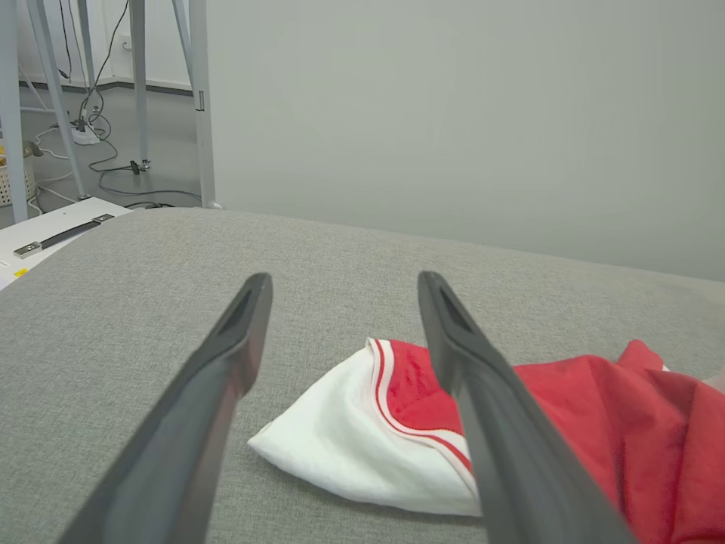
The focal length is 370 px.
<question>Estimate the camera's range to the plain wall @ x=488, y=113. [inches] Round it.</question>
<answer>23</answer>
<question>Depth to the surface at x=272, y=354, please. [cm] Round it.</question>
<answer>27</answer>
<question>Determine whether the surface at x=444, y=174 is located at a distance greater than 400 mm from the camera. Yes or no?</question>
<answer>Yes</answer>
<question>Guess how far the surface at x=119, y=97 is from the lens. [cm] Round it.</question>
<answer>250</answer>
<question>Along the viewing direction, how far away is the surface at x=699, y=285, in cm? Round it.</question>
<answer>49</answer>
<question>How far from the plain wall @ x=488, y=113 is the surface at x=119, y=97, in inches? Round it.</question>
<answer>116</answer>
